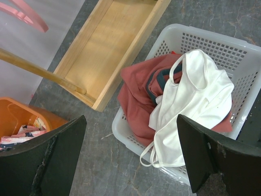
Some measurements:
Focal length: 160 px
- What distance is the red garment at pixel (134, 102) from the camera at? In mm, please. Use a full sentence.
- The depth of the red garment at pixel (134, 102) is 402 millimetres.
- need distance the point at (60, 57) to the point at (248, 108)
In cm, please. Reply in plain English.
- Straight-line distance, the point at (60, 57) to the point at (248, 108): 67.2 centimetres.
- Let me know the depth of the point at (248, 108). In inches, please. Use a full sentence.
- The distance between the lens and the point at (248, 108) is 13.2 inches.
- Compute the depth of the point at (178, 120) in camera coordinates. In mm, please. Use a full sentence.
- The depth of the point at (178, 120) is 145 millimetres.
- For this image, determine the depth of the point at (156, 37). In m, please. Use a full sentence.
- The range from the camera to the point at (156, 37) is 0.555 metres.
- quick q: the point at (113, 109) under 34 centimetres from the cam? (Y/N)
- N
